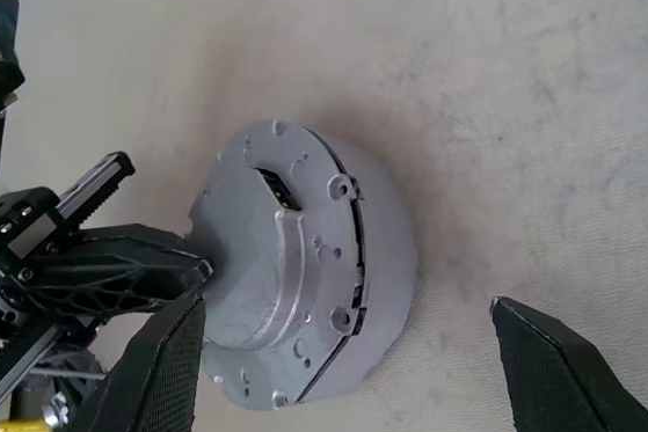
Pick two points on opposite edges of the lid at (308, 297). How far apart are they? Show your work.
Actual size ≈ 8.4 cm
Edge pixels: (292, 123), (318, 398)
Apparent size = √((318 − 292)² + (398 − 123)²) = 276 px
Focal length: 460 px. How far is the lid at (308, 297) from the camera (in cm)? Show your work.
Distance = focal length × actual size / apparent size = 460 × 8.4 / 276 = 14.0 cm
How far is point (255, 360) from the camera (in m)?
0.147
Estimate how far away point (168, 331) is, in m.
0.081
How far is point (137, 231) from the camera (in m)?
0.145
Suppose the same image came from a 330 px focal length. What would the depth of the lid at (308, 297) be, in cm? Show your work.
Distance = focal length × actual size / apparent size = 330 × 8.4 / 276 = 10.0 cm
